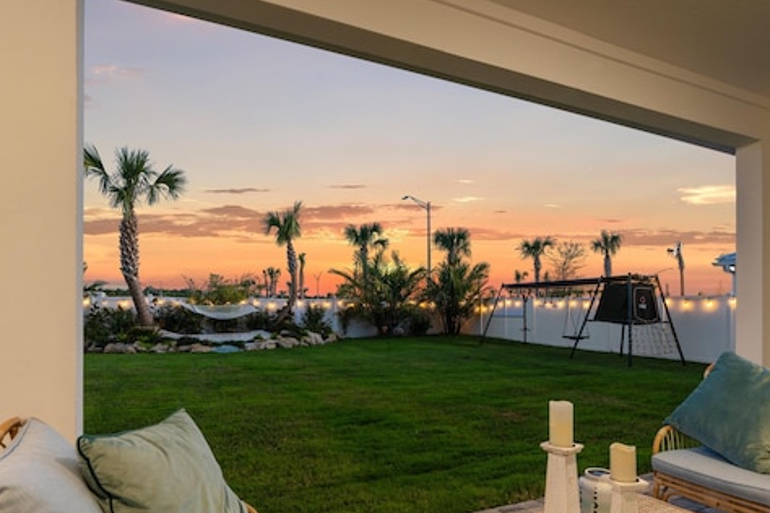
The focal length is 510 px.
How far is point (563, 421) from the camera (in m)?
1.528
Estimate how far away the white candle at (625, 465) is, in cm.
149.1
